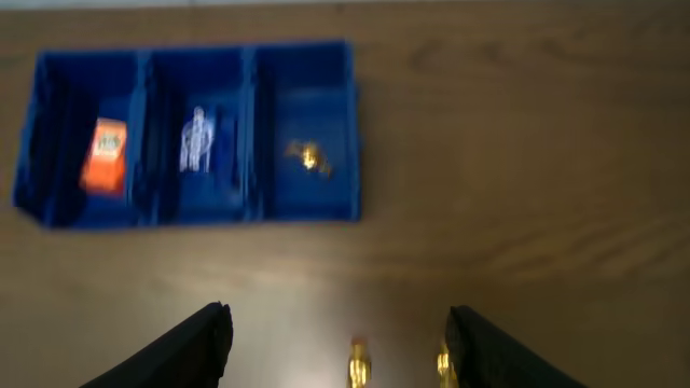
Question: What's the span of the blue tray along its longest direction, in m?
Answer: about 0.29 meters

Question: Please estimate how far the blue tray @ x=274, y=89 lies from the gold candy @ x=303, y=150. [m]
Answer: about 0.07 meters

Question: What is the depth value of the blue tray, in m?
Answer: about 0.39 meters

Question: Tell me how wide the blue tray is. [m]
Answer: about 0.17 meters

